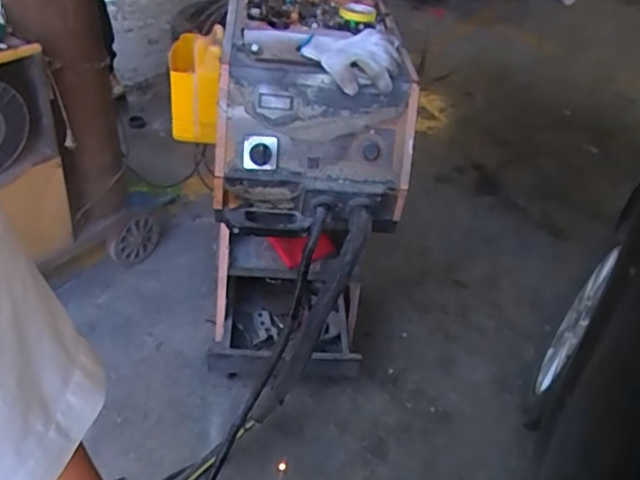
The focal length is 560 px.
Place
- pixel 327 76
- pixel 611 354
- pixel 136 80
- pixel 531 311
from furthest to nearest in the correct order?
pixel 136 80
pixel 531 311
pixel 611 354
pixel 327 76

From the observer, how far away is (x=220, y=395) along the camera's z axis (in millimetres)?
1480

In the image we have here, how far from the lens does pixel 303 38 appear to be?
3.369 ft

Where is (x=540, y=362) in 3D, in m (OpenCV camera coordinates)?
(0.617, 0.342, 1.580)

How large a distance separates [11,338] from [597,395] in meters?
1.403

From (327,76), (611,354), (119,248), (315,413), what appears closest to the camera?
(327,76)

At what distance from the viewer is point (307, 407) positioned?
1470 millimetres

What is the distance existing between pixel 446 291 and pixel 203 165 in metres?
0.861

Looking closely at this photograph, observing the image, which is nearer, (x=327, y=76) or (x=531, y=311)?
(x=327, y=76)

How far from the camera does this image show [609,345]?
1.321 metres

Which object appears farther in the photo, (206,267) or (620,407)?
(206,267)

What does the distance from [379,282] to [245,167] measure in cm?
82.1

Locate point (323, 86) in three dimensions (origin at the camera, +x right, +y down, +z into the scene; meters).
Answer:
(0.006, -0.281, 1.027)

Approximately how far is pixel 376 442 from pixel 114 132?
114.0cm

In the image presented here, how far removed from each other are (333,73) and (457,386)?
0.971m

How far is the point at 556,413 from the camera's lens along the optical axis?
1.384 m

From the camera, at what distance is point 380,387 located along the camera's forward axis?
154.4cm

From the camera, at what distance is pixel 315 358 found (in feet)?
4.658

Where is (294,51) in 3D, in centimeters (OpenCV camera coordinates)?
(-4.7, -34.4, 102.3)

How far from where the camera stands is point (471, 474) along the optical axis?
1400mm

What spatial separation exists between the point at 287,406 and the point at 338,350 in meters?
0.196

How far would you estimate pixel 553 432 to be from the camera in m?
1.401

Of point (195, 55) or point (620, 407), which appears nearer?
point (195, 55)
